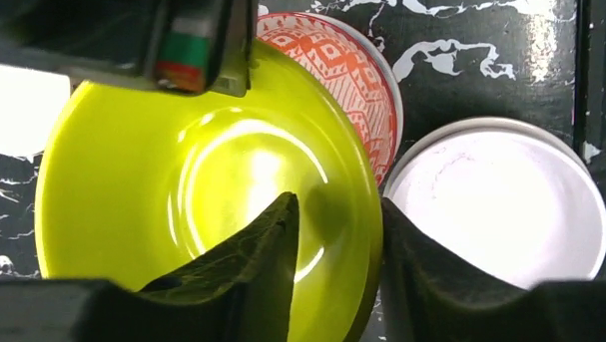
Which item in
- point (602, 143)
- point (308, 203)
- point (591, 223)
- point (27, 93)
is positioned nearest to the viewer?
point (308, 203)

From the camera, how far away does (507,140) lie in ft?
0.687

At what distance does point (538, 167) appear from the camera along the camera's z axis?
221mm

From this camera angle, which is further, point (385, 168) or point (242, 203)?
point (385, 168)

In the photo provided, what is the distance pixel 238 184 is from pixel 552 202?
0.558 ft

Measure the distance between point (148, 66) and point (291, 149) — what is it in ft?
0.367

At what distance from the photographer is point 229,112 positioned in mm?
161

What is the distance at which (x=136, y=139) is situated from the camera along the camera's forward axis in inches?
6.16

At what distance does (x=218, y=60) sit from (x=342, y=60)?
14.5 cm

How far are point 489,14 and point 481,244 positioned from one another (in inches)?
5.60

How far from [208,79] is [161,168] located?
117 mm

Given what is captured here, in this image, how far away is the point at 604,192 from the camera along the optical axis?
268 mm

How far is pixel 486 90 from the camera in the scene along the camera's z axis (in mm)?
267

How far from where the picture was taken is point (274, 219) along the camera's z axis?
11.6cm

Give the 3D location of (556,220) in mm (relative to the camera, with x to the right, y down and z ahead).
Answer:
(137, 27, 222)

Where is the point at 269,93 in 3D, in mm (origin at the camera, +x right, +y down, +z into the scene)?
(-11, -25, 140)

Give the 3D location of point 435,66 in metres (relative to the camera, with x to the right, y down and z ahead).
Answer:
(0.087, -0.069, 0.272)

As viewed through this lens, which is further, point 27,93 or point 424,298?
point 27,93

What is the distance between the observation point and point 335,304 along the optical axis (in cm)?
13.7

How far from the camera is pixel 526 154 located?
21.9 cm

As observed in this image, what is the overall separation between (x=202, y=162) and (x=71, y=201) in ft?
0.149

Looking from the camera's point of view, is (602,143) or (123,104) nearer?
(123,104)

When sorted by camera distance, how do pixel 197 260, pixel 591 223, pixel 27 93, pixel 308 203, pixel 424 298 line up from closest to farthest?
pixel 424 298
pixel 197 260
pixel 308 203
pixel 591 223
pixel 27 93
